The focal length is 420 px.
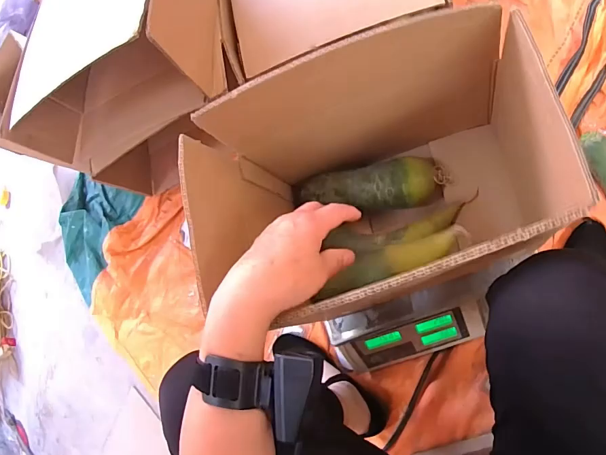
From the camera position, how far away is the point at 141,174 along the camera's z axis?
90.0 cm

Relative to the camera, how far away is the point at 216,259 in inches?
16.33

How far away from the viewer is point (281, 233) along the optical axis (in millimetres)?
330

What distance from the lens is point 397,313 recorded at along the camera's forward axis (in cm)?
58.6

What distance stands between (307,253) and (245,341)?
83mm

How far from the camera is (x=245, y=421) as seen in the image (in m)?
0.287

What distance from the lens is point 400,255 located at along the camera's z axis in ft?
1.609

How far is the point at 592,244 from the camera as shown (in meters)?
0.573

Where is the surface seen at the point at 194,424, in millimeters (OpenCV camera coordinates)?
(-93, 142, 290)

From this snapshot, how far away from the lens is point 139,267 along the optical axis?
0.922m

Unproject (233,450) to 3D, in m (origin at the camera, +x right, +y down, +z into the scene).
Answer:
(-0.063, 0.158, 0.279)

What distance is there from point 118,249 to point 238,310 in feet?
2.371

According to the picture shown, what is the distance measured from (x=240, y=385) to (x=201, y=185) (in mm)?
203

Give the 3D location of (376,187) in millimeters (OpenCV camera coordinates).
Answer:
(96, -52, 544)

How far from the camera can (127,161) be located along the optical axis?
86.1 centimetres

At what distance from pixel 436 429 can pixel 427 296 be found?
28.6cm
